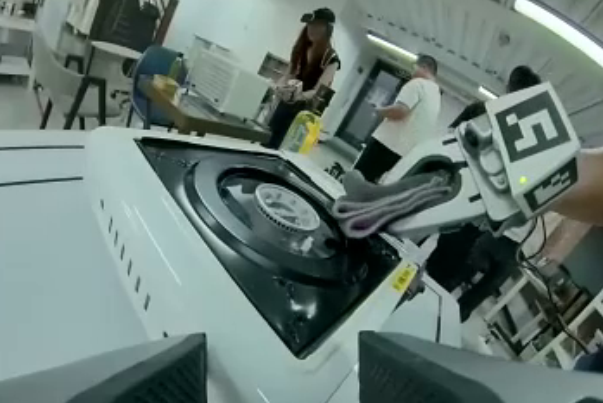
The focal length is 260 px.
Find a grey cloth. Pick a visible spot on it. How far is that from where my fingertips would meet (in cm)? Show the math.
Where the fingertips would meet: pixel (304, 328), depth ≈ 11.0 cm
Grey cloth: pixel (367, 208), depth ≈ 24.5 cm
Forward = object depth - fingertip depth = 24.5 - 11.0 = 13.5 cm
Right of the fingertips ≈ 6.9 cm
Down from the fingertips ≈ -5.3 cm
Straight-line distance = √(forward² + right² + down²) = √(13.5² + 6.9² + (-5.3)²) = 16.1 cm
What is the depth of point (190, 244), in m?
0.123
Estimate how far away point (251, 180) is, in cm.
20.2
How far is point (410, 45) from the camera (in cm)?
426.5
